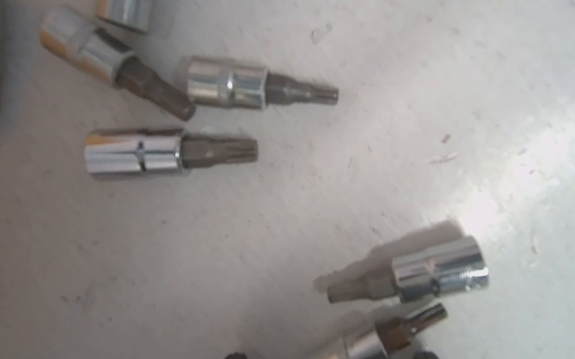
A string stretched from the spot at (x=502, y=265) to the spot at (x=237, y=270) would measure 65 mm.
In this image, the depth of the spot at (x=554, y=329) is roughly 89 mm.
Looking through the camera, the spot at (x=237, y=270) is about 92 mm away.
The z-distance from the camera to the spot at (x=502, y=279) is 87 mm.
The z-distance from the camera to the spot at (x=502, y=265) is 87 mm.
The spot at (x=150, y=248) appears at a camera distance of 93 mm.
From where the picture was taken, the spot at (x=405, y=0) is about 77 mm away.
